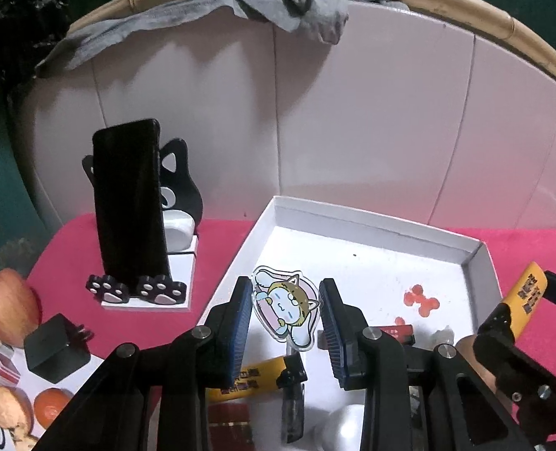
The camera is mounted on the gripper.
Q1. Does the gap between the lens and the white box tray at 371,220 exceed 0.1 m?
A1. yes

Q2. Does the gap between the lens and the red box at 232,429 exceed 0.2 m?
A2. no

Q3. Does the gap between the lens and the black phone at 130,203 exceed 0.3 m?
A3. no

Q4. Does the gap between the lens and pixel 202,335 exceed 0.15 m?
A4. no

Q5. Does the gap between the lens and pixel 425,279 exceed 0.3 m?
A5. no

